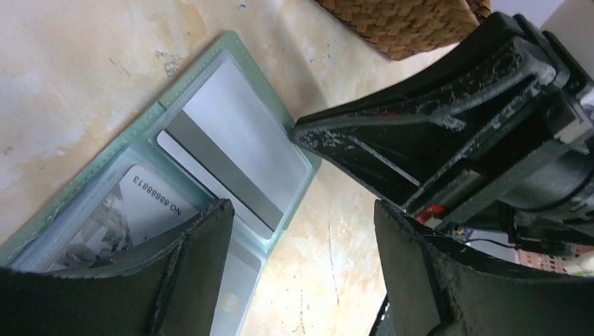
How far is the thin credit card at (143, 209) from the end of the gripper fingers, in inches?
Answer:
2.8 in.
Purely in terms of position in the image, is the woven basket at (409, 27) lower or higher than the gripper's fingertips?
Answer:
Higher.
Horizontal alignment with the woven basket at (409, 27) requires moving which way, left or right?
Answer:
Right.
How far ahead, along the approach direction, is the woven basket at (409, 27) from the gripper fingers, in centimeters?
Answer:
14.9 cm.
